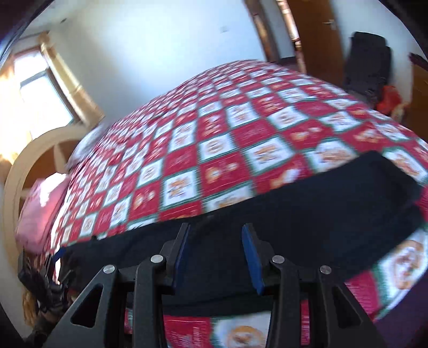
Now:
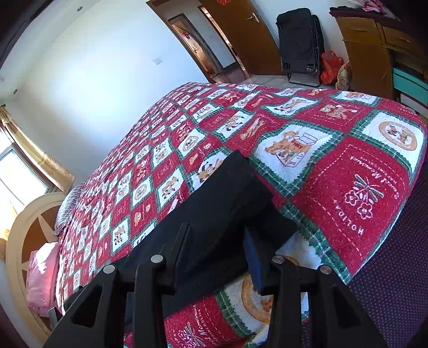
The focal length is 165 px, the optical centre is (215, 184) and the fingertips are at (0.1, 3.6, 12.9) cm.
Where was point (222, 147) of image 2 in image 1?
[338, 137]
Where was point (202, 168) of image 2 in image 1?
[319, 149]
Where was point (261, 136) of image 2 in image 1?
[385, 148]
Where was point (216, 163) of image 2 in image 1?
[339, 151]
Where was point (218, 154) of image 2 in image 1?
[335, 143]
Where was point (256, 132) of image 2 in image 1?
[379, 141]
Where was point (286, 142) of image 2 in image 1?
[400, 161]
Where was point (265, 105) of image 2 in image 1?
[370, 119]
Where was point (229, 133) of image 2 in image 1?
[340, 128]
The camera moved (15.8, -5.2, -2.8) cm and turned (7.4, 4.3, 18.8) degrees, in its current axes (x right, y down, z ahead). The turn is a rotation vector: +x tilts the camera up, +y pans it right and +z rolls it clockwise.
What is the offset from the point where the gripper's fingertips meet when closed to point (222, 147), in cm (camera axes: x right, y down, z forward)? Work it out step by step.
Same point in image 1: (338, 137)
Lens distortion: too large to triangulate
Depth ≈ 28.6 cm
Right of the camera = (x - centre x) × depth / focal length = (222 - 215) × 28.6 / 165 = 1.2 cm
Down from the camera = (y - centre y) × depth / focal length = (147 - 184) × 28.6 / 165 = -6.4 cm
From the fingertips = (right, down, depth) - fingertips = (1.2, -6.4, 28.6) - (0.1, 3.6, 12.9) = (1.1, -10.0, 15.7) cm
If I closed now, would that point be between the fingertips? no
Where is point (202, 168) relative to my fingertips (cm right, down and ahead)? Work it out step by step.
Same point in image 1: (319, 149)
Lens distortion: too large to triangulate
Depth ≈ 27.6 cm
Right of the camera = (x - centre x) × depth / focal length = (202 - 215) × 27.6 / 165 = -2.2 cm
Down from the camera = (y - centre y) × depth / focal length = (168 - 184) × 27.6 / 165 = -2.7 cm
From the fingertips = (right, down, depth) - fingertips = (-2.2, -2.7, 27.6) - (0.1, 3.6, 12.9) = (-2.3, -6.3, 14.7) cm
If I closed now, would that point be between the fingertips? no
